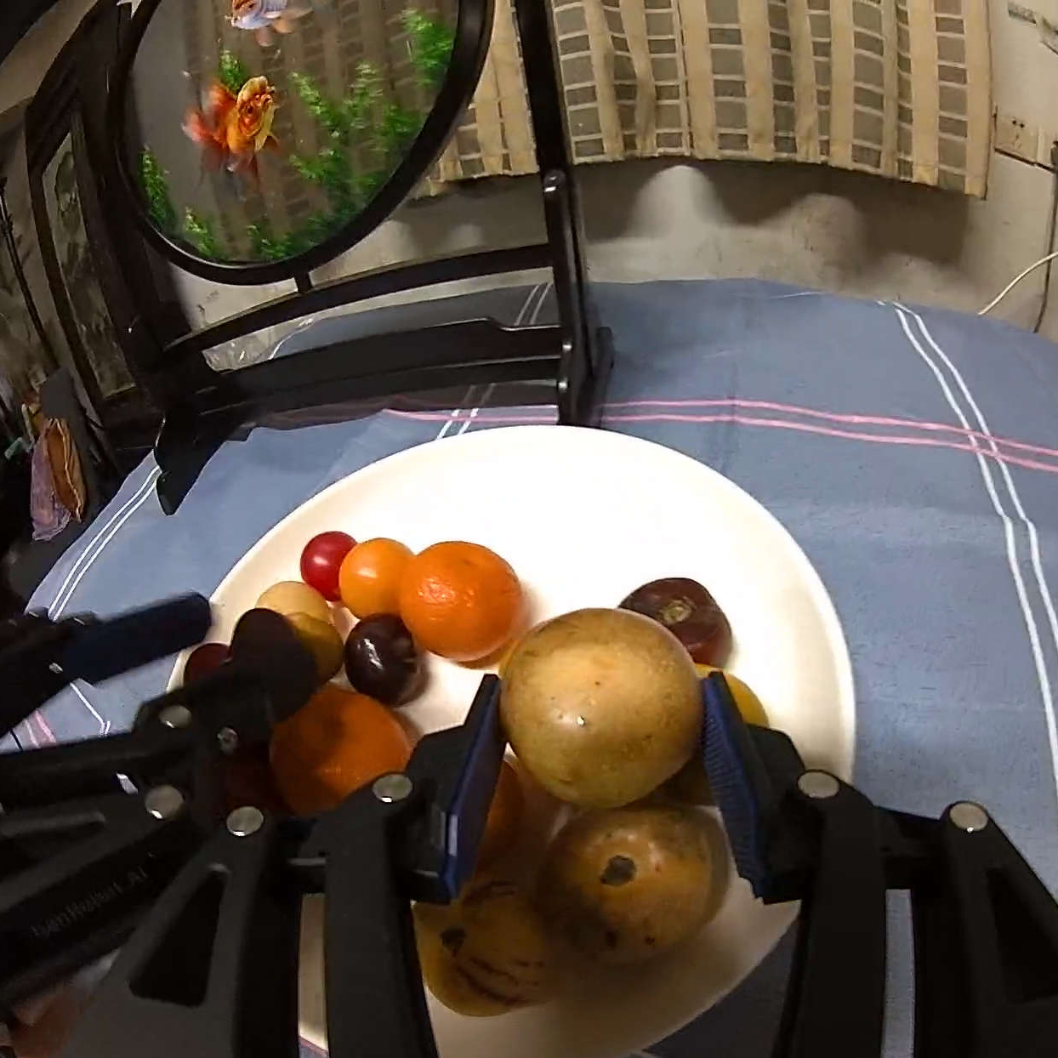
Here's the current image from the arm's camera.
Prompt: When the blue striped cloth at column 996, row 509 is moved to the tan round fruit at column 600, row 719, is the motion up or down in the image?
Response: Down.

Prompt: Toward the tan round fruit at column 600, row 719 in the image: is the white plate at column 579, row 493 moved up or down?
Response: Down.

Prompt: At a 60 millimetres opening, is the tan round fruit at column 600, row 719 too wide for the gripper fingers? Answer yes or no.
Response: No.

